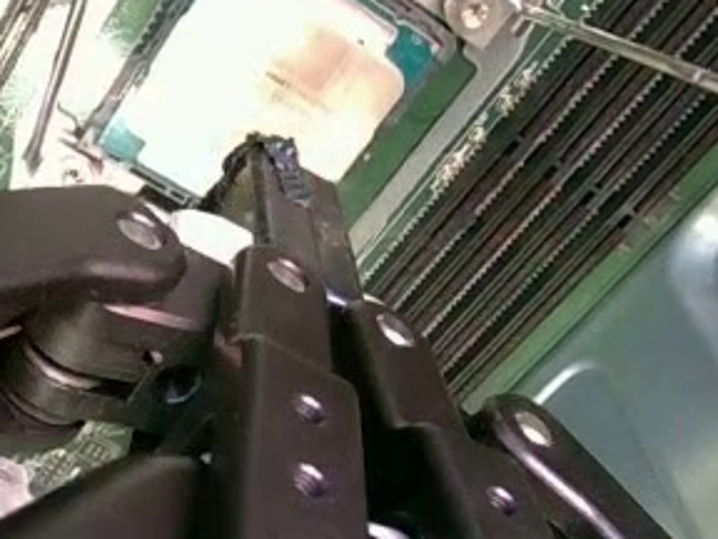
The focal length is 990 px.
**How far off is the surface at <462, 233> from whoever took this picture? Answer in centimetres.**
21.8

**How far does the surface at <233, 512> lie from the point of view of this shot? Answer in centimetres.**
7.7

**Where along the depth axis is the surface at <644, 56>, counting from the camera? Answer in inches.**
7.7

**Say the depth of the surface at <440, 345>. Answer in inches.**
9.0

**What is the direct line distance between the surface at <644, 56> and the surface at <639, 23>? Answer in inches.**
0.3

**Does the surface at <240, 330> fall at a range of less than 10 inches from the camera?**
yes

